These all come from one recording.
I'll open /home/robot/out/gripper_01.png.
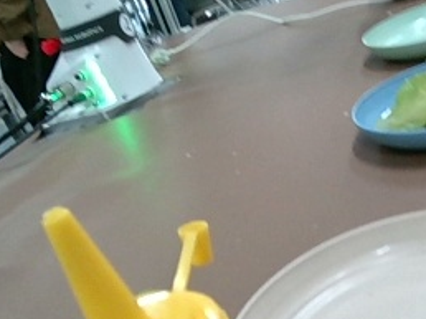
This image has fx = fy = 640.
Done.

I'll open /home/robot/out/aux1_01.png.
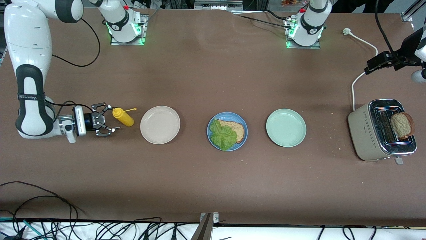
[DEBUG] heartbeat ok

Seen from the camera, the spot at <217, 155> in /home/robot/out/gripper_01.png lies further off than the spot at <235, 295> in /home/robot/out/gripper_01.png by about 29.1 cm.
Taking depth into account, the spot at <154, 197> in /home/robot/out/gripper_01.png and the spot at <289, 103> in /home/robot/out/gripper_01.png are 23.9 cm apart.
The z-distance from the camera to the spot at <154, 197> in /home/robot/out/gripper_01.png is 67.8 cm.
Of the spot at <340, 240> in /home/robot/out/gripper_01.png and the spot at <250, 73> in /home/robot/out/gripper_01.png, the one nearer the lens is the spot at <340, 240> in /home/robot/out/gripper_01.png.
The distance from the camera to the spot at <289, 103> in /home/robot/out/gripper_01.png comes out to 82.0 cm.
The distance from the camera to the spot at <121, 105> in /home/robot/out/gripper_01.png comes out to 115.4 cm.
